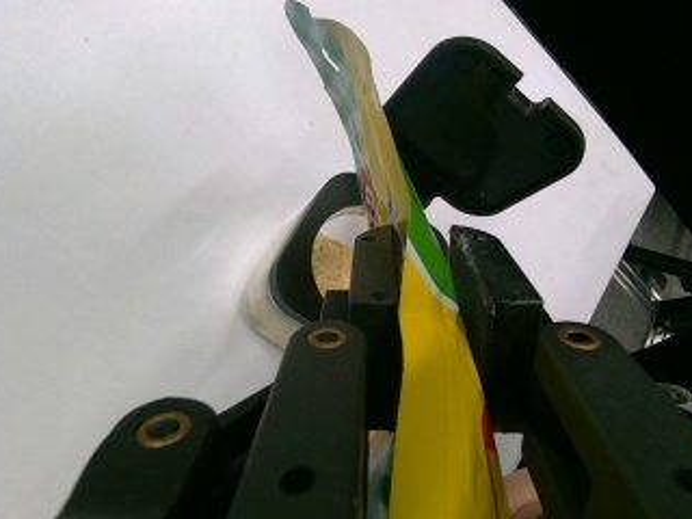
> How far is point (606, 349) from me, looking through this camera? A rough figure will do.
That's 0.07 metres.
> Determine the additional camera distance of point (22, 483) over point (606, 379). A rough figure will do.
The gap is 0.15 metres.
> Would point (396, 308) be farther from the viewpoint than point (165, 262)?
no
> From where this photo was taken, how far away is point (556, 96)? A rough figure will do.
It's 0.42 metres away.
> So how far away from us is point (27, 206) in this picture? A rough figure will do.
Maybe 0.24 metres.
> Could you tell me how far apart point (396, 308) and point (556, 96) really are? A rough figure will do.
My estimate is 0.41 metres.
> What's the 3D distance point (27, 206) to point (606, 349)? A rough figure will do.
approx 0.26 metres
